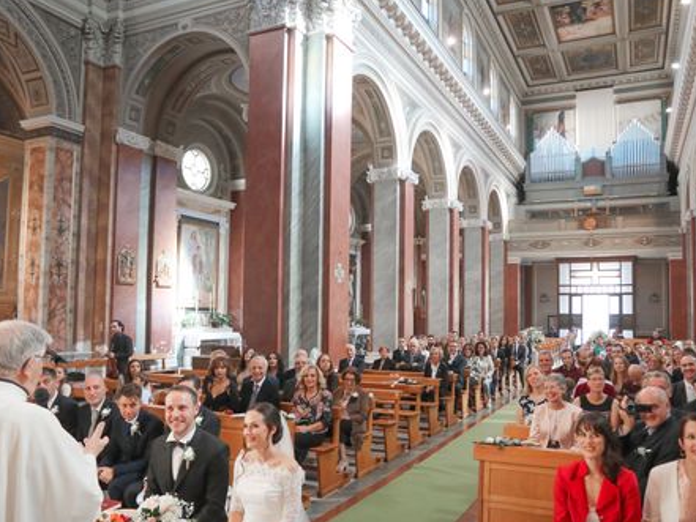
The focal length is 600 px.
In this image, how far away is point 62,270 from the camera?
11319 millimetres

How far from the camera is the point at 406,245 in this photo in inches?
567

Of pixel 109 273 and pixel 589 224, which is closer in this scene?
pixel 109 273

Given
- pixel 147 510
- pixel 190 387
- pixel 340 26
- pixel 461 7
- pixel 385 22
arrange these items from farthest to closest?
pixel 461 7
pixel 385 22
pixel 340 26
pixel 190 387
pixel 147 510

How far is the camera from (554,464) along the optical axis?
160 inches

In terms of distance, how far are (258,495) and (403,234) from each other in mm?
11516

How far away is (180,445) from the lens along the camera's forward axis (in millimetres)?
3405

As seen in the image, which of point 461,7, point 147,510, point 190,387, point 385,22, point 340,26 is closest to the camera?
point 147,510

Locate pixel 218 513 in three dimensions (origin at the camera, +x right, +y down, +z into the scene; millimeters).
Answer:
(-677, 1330, 3159)

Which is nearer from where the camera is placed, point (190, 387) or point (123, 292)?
point (190, 387)

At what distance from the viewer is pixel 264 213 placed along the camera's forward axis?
980 cm

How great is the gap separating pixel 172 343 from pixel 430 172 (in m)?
8.47

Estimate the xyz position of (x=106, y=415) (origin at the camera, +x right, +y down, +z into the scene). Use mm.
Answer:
(-1899, 1227, 4835)

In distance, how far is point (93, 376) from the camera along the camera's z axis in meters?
5.07

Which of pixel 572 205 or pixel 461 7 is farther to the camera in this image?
pixel 572 205

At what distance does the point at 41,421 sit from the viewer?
2.12m

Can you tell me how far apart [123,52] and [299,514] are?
36.5 feet

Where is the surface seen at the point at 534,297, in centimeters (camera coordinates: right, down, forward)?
(886, 173, 2788)

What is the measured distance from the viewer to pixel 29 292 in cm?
1114

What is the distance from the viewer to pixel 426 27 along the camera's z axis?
46.8 feet

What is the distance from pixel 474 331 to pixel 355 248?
21.3 feet

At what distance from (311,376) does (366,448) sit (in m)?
1.12

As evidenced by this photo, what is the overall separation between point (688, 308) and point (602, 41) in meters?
10.4
